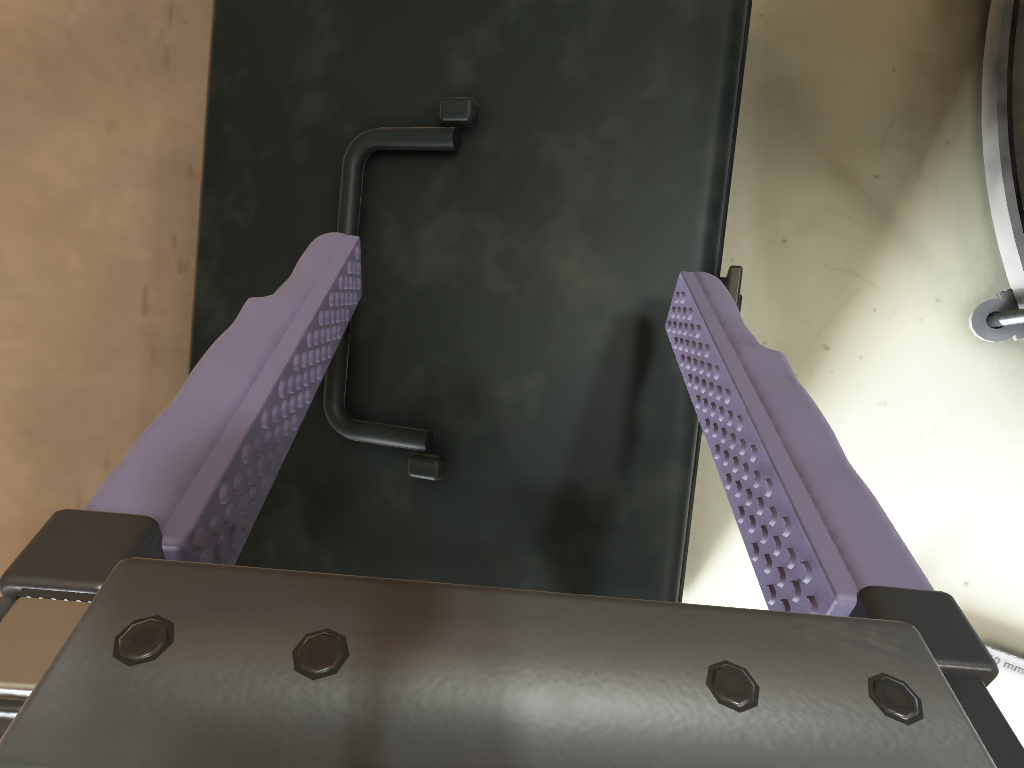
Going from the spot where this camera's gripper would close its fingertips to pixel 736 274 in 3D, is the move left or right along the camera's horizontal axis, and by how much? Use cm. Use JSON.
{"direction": "right", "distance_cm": 6.6}

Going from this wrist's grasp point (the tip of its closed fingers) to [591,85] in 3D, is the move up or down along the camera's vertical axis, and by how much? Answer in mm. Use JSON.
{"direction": "up", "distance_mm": 71}

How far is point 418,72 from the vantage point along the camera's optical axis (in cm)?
22.4

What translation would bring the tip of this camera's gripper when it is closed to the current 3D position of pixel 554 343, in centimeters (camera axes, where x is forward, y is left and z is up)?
(4.7, -1.3, -1.3)

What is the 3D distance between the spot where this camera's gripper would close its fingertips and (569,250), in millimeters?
51

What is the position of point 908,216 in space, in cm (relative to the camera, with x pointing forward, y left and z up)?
(30.0, -18.7, 7.9)

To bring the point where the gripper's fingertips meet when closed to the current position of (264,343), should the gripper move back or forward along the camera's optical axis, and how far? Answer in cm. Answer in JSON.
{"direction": "back", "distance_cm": 5.3}

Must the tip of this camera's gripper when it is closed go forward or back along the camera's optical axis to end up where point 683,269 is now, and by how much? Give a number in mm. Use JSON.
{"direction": "forward", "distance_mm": 35}

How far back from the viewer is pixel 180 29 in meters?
0.315

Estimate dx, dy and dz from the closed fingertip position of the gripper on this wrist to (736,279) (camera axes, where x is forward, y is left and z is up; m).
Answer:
(0.027, -0.066, 0.005)

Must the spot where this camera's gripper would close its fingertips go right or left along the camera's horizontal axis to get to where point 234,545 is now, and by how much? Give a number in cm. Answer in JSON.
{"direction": "left", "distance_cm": 4.3}

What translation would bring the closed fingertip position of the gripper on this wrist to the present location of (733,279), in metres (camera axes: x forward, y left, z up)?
(0.028, -0.066, 0.005)

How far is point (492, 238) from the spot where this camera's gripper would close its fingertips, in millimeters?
58

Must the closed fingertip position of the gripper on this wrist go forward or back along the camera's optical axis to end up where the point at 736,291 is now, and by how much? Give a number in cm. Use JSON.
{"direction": "forward", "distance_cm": 2.7}

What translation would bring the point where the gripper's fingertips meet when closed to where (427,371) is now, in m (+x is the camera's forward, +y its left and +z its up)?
(0.061, 0.032, -0.022)

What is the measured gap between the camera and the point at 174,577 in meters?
0.061

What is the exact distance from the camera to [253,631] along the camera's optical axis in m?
0.057
